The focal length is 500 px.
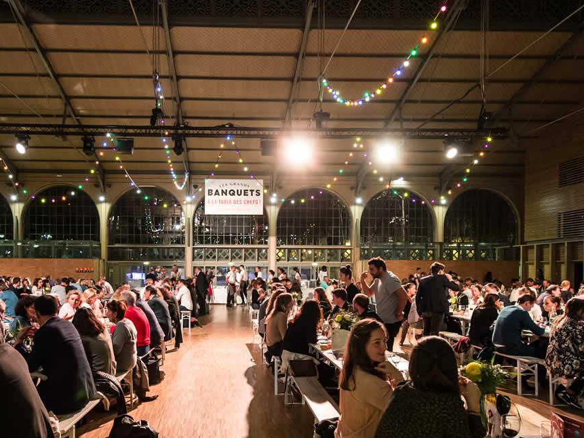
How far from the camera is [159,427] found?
4.47 m

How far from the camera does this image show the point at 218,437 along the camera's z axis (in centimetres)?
426

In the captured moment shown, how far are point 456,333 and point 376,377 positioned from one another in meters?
8.31

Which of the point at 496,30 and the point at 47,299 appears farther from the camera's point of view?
the point at 496,30

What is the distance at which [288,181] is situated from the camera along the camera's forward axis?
764 inches

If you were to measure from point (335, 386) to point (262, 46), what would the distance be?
8.51 metres

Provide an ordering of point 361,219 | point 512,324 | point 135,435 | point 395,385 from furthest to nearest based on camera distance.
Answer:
point 361,219
point 512,324
point 135,435
point 395,385

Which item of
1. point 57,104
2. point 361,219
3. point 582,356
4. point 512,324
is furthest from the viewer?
point 361,219

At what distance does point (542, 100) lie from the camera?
14.6 m

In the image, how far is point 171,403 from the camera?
5.28m

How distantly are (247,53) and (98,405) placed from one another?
912 centimetres

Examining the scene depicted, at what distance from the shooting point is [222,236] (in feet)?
64.1

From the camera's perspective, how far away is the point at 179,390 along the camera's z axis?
578 cm

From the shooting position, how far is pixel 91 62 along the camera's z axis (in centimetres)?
1189

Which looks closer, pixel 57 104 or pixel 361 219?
pixel 57 104

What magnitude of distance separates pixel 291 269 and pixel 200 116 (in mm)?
7538

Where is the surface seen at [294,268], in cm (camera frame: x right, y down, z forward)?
(0, 202, 1965)

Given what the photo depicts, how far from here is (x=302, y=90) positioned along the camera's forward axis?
44.6 ft

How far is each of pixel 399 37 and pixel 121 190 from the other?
1158 centimetres

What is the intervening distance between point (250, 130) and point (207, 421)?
9.20 m

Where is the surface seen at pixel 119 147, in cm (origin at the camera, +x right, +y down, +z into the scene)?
(-421, -171, 1186)

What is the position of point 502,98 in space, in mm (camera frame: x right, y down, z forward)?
(5489, -3109, 14483)

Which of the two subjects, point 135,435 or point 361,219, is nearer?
point 135,435
